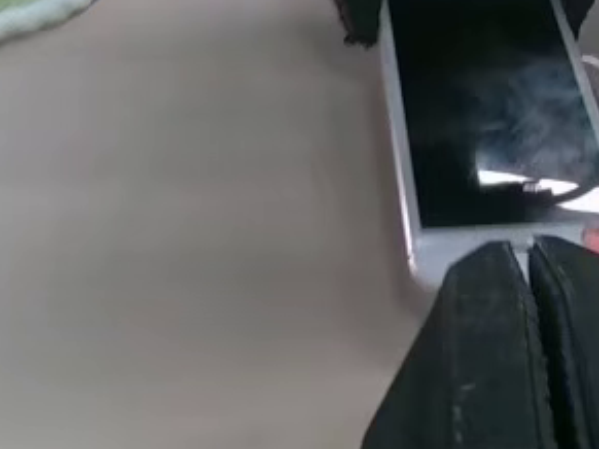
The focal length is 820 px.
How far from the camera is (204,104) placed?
233 mm

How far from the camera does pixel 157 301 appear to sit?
190 mm

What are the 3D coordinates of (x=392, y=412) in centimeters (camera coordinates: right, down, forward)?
(0.8, 1.6, 6.9)

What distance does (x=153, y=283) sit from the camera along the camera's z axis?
193 mm

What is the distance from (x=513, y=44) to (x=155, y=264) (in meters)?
0.106

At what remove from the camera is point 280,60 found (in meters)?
0.242

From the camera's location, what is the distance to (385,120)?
8.70 inches

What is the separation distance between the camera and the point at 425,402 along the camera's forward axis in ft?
0.222

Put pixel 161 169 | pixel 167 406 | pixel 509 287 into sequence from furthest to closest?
1. pixel 161 169
2. pixel 167 406
3. pixel 509 287

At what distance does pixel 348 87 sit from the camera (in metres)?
0.231

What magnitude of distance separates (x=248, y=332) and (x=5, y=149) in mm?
93

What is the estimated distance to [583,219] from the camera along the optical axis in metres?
0.175

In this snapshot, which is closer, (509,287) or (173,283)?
(509,287)

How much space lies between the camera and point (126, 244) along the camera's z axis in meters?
0.202

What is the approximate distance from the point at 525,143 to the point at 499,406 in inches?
5.34

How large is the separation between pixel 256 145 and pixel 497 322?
0.152m

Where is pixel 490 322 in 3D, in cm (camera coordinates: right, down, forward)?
(1.8, 0.9, 7.3)

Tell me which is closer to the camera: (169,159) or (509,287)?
(509,287)

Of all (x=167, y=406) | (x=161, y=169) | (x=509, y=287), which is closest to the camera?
(x=509, y=287)

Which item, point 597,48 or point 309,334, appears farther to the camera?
point 597,48

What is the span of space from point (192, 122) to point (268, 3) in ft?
0.185

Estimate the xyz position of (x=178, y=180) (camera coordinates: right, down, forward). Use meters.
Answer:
(-0.030, -0.011, 0.215)
